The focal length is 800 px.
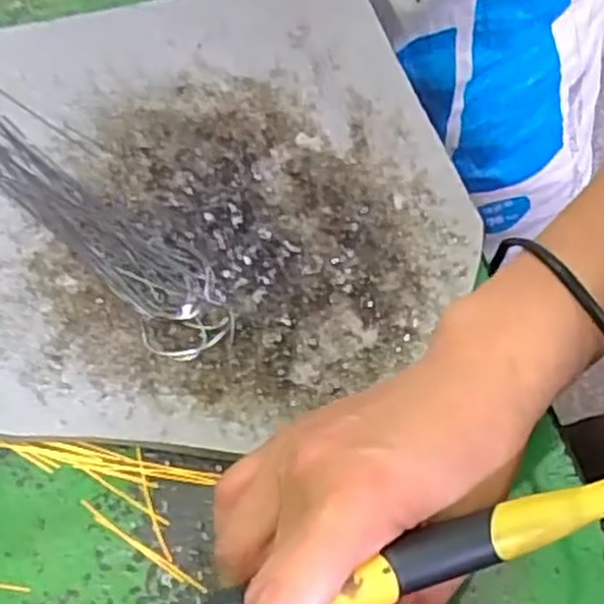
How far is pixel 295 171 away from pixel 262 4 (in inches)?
4.45

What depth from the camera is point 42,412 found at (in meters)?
0.33

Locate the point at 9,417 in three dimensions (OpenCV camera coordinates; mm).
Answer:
(-111, 46, 329)

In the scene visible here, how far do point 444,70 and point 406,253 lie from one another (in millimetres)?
390

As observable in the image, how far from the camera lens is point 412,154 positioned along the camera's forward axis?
385 millimetres

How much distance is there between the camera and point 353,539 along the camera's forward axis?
22.9cm

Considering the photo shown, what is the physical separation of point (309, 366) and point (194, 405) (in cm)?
4.8

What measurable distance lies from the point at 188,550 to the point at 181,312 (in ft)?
0.33

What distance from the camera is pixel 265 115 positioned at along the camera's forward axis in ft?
1.32

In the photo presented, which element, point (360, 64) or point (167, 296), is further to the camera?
point (360, 64)

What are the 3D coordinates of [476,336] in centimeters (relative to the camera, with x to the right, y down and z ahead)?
(6.2, 1.2, 27.6)

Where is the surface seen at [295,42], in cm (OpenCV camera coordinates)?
(0.0, -12.9, 43.0)

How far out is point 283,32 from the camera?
0.43m

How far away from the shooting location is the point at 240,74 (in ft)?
1.38

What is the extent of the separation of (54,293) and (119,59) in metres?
0.14

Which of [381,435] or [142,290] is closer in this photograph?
[381,435]

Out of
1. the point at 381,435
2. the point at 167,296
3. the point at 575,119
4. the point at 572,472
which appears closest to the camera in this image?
the point at 381,435

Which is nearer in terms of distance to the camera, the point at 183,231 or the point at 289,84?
the point at 183,231

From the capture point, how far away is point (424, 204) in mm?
369

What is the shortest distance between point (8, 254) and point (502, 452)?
234mm

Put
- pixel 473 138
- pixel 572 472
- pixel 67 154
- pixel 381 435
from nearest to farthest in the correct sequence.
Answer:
pixel 381 435, pixel 572 472, pixel 67 154, pixel 473 138

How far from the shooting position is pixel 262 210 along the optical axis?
1.229 ft

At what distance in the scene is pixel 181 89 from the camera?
42.0cm
